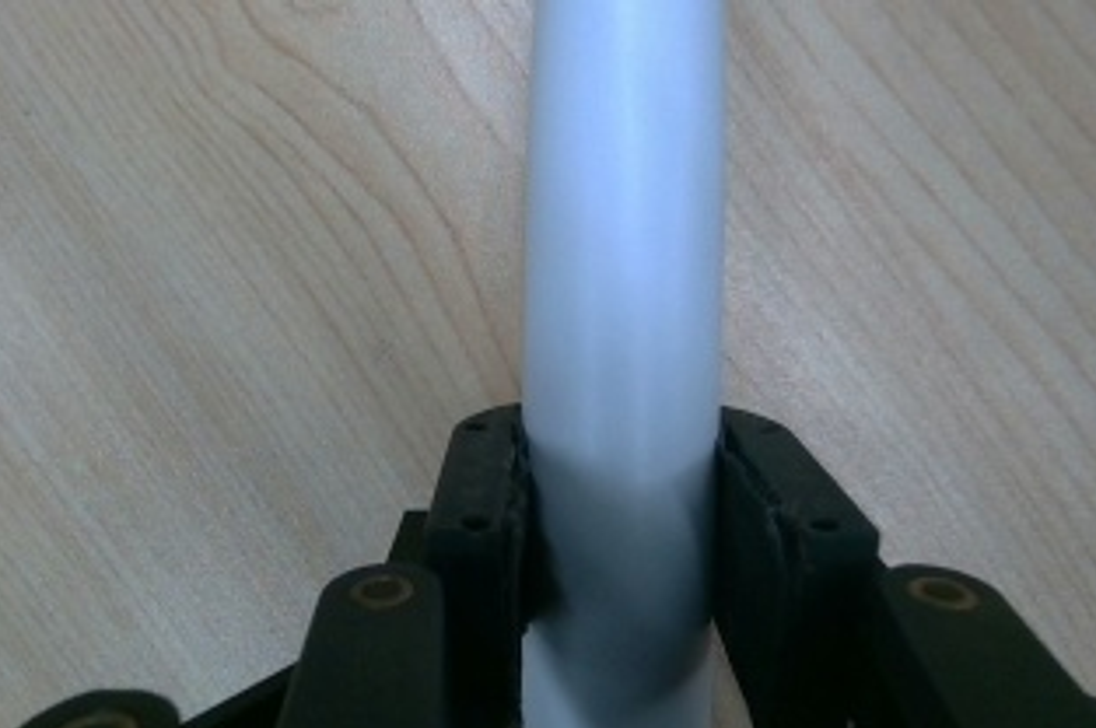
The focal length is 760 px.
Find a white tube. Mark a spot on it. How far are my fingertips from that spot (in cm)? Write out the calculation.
Where the fingertips would meet: pixel (608, 464), depth ~ 11.2 cm
White tube: pixel (628, 54), depth ~ 7.9 cm
Ahead = object depth - fingertip depth = 7.9 - 11.2 = -3.3 cm
Right of the fingertips ~ 0.0 cm
Down from the fingertips ~ -4.5 cm
Total distance = sqrt(ahead**2 + right**2 + down**2) = sqrt((-3.3)**2 + 0.0**2 + (-4.5)**2) = 5.6 cm
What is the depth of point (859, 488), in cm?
11.0
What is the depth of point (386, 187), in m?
0.109
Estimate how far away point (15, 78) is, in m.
0.109
